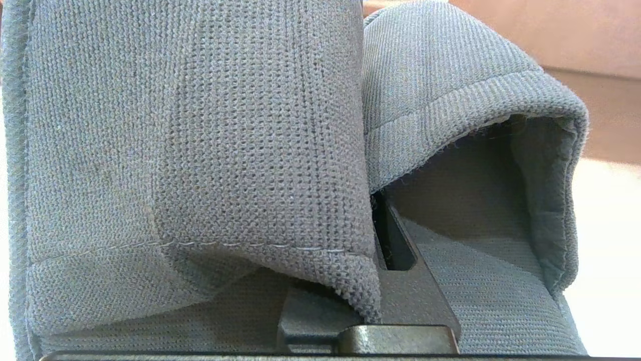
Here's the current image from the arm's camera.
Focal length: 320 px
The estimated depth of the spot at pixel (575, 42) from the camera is 103.7 cm.
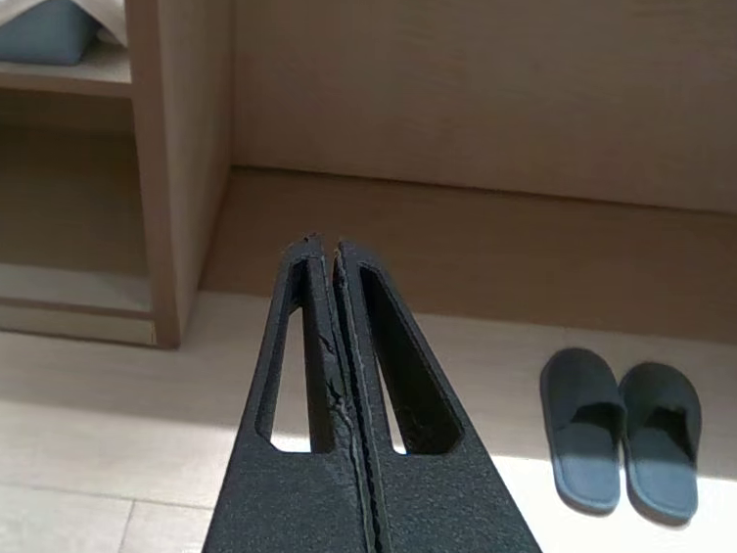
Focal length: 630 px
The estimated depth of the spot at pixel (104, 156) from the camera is 115.9 cm.
